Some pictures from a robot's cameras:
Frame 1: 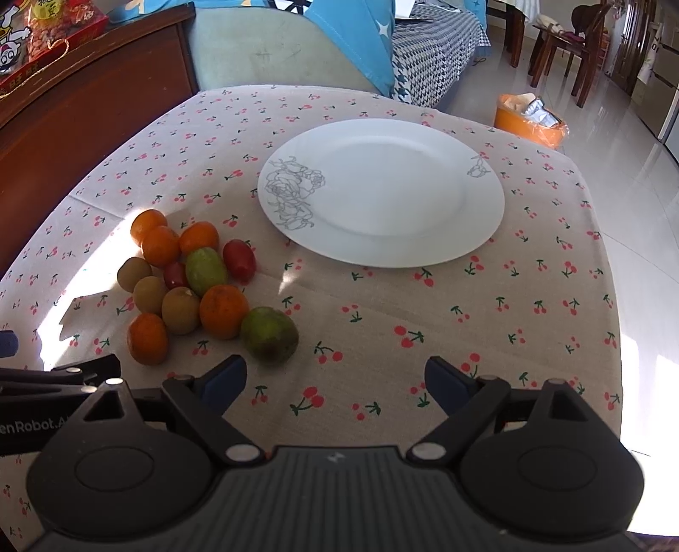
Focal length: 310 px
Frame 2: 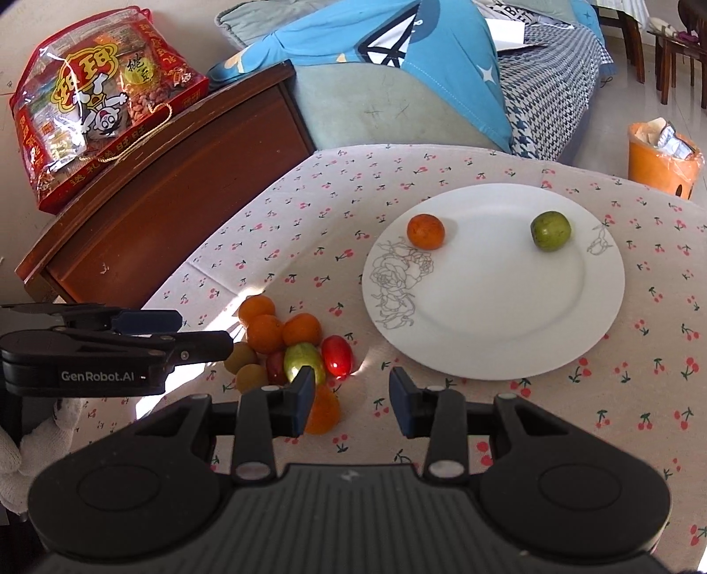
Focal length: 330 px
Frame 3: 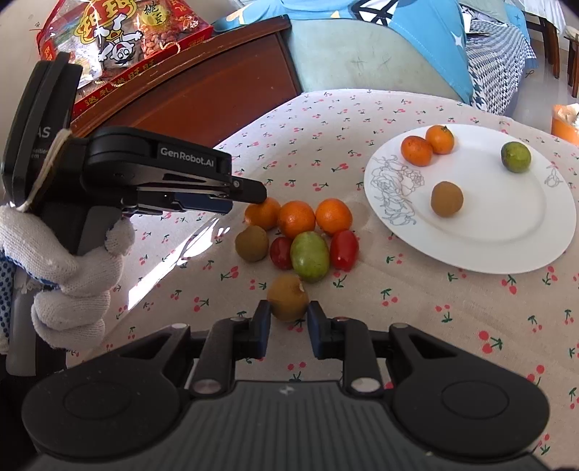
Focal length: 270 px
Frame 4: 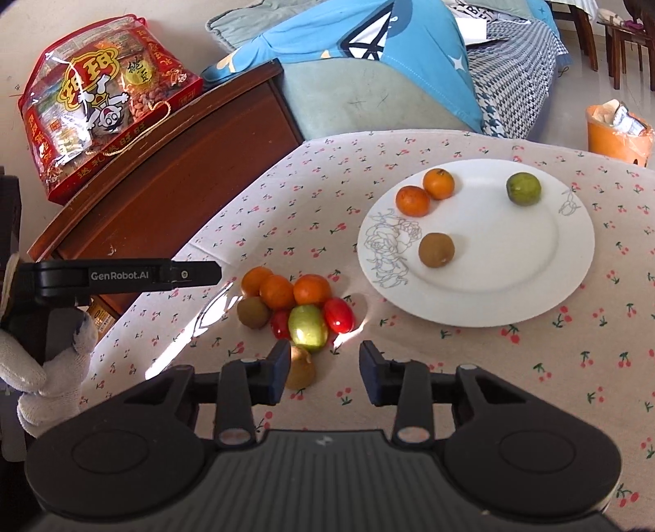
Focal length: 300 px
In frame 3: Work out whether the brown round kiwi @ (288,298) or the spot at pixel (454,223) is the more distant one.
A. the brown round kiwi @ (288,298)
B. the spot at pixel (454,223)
B
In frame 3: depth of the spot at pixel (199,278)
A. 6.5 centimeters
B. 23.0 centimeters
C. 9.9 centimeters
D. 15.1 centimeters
B
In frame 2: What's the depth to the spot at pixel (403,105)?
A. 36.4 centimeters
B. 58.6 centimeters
A
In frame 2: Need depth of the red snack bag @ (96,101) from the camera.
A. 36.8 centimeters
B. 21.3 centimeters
A
